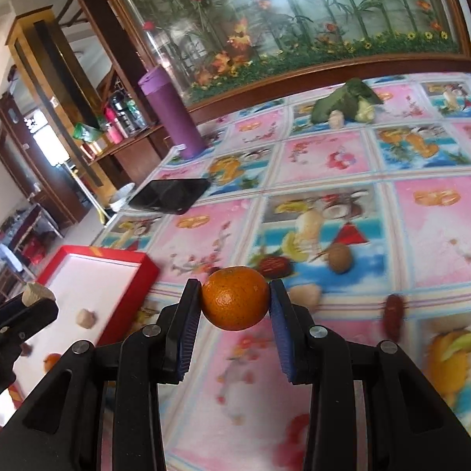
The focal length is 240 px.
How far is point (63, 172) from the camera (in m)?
3.020
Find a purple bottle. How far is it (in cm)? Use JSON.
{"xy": [156, 85], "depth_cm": 41.0}
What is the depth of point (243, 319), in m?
0.103
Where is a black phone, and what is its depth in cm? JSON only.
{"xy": [165, 196], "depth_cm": 38.2}
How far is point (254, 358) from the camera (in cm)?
14.8
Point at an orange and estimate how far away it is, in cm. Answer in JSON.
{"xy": [234, 295], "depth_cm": 10.3}
